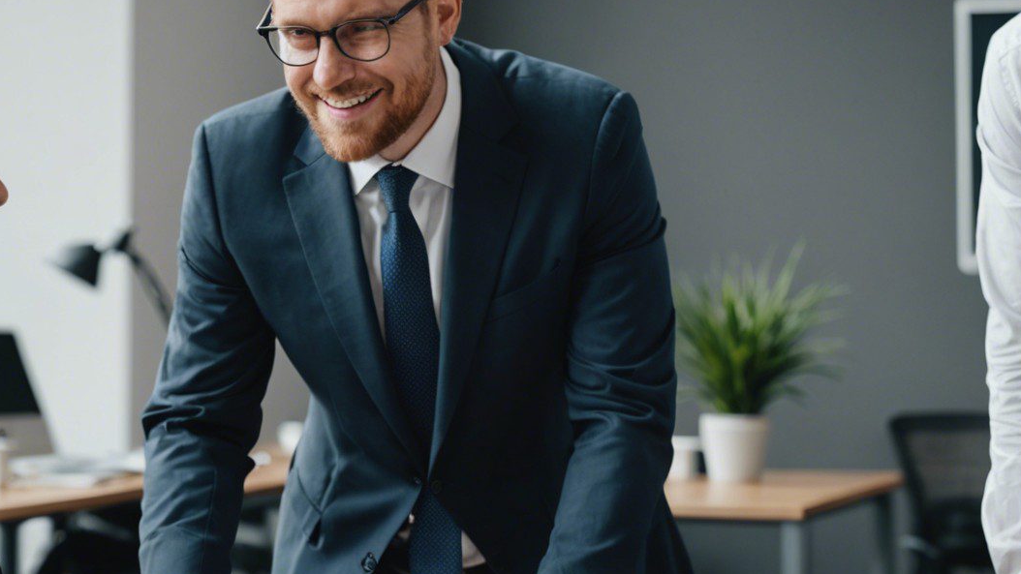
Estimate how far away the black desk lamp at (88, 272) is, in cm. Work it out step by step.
Opposite edges: (57, 256), (172, 310)
Actual size ≈ 36.0 cm
Size in the image = √((172 - 57)² + (310 - 256)²) = 127 px
Focal length ≈ 1670 px
Distance from the camera = focal length · actual size / size in the image = 1670 · 36.0 / 127 = 473.4 cm
